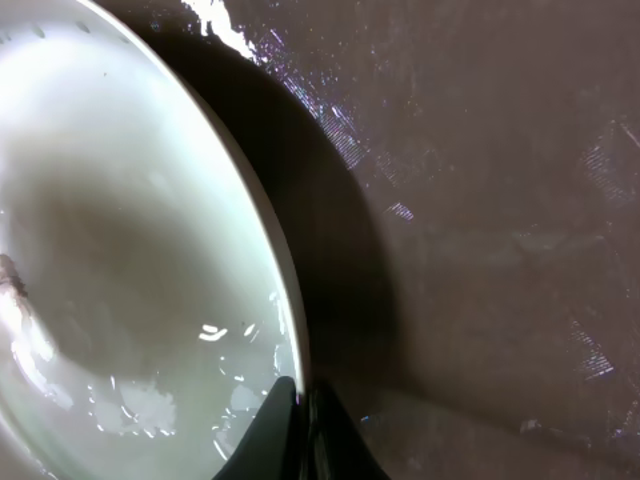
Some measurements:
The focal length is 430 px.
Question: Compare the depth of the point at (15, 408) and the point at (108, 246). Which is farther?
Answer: the point at (15, 408)

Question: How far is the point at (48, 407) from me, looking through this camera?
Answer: 16.0 cm

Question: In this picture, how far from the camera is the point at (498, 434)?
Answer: 9.8 cm

